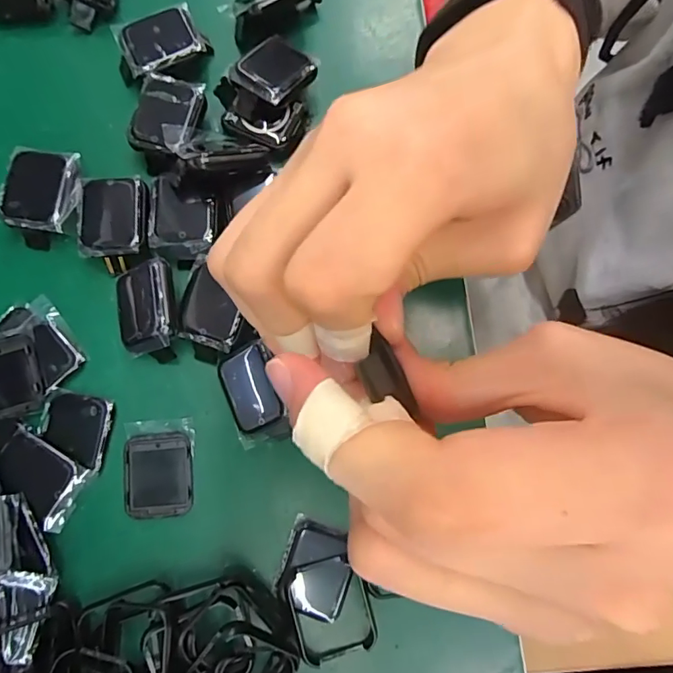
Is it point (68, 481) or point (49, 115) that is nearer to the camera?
point (68, 481)

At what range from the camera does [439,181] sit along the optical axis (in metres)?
0.109

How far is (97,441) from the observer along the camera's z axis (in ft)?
0.736

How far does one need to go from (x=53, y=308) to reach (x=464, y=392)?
21.4 cm

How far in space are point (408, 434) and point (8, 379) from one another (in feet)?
0.743

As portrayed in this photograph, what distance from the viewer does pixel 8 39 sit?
286 mm

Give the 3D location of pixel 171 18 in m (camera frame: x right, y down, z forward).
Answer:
(-0.094, -0.180, 0.273)

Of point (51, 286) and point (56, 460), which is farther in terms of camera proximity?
point (51, 286)

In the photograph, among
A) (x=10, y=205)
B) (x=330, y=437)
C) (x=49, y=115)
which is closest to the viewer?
(x=330, y=437)

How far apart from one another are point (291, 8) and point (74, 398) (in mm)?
254

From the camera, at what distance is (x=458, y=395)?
0.130 meters

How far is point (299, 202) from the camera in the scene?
11.5cm

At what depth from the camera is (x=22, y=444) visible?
21.6cm

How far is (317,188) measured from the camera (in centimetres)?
11.5

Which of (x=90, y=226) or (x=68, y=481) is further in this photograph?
(x=90, y=226)

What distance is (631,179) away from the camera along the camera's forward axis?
240mm

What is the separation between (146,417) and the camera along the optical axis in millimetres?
231

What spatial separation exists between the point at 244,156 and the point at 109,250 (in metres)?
0.084

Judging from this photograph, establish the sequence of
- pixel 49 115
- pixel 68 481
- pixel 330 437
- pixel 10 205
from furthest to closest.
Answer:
pixel 49 115 → pixel 10 205 → pixel 68 481 → pixel 330 437

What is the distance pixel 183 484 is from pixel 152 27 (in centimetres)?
25.2

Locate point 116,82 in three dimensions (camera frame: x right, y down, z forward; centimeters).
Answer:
(-13.1, -15.0, 28.2)

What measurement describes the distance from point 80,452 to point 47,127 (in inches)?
7.55

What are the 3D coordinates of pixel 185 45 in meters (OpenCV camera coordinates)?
(-0.085, -0.162, 0.270)
